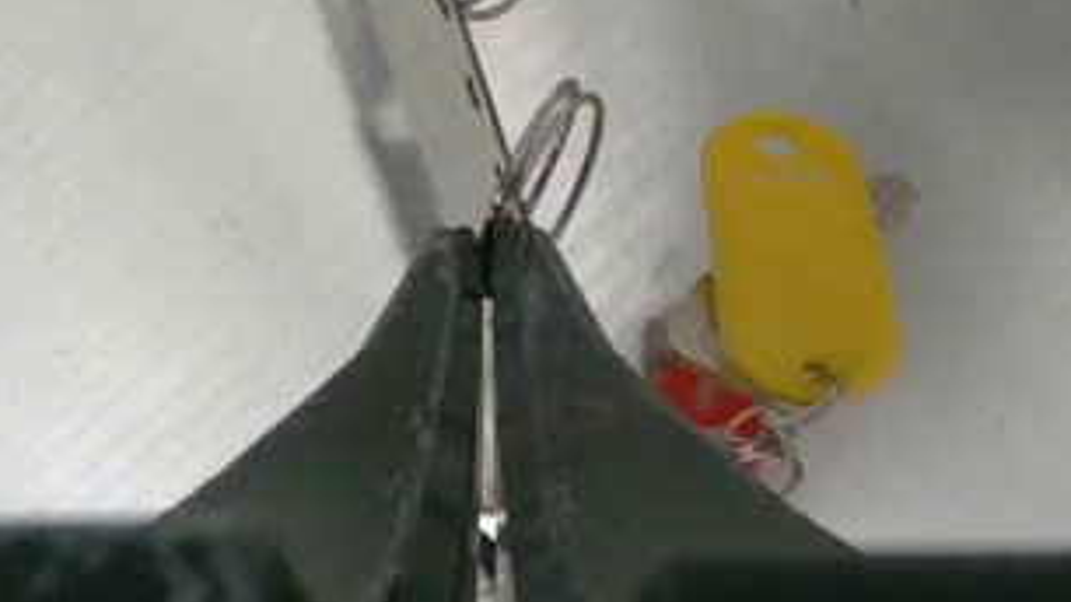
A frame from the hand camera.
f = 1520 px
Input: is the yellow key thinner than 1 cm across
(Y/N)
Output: N
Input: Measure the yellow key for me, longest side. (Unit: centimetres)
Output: 4.7 cm
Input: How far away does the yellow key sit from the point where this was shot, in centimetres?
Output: 24.0 cm
